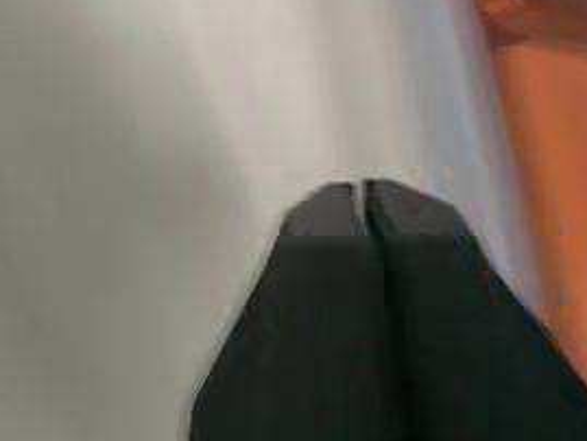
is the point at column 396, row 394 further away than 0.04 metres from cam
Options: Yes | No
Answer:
Yes
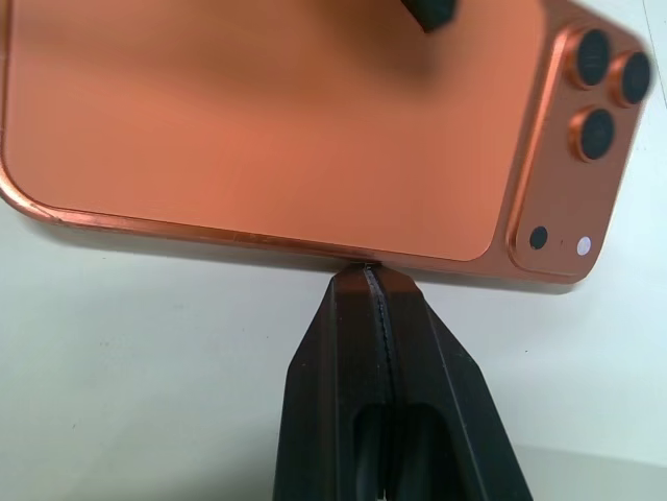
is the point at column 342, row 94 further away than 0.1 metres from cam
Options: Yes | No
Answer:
No
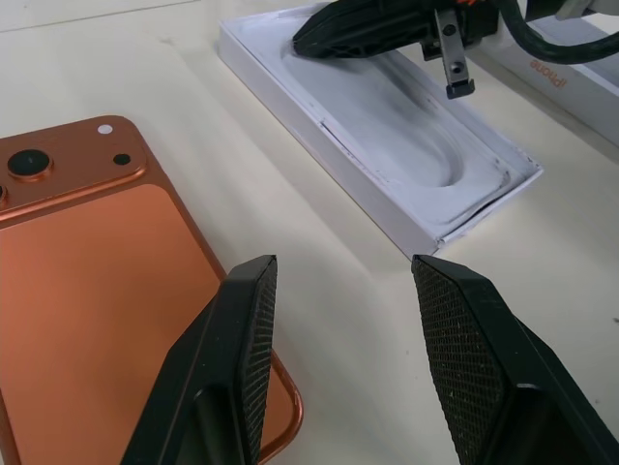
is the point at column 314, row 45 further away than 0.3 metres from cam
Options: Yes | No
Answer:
No
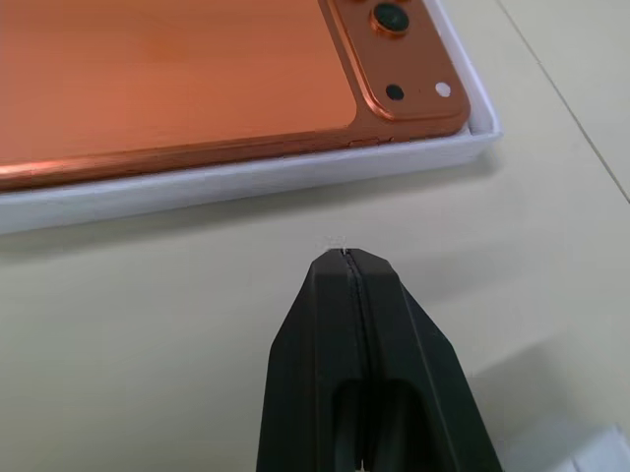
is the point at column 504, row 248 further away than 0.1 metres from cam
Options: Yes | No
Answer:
Yes
